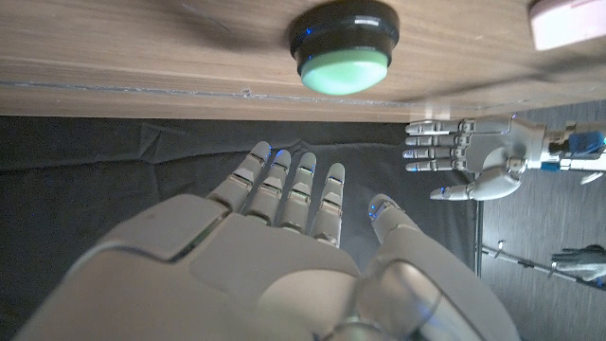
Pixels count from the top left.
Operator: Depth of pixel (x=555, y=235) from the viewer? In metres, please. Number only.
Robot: 1.666
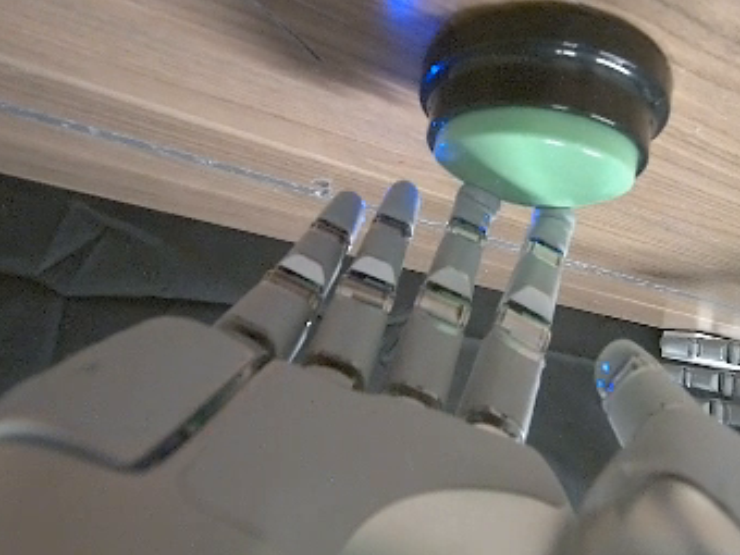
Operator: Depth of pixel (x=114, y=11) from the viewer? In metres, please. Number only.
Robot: 0.143
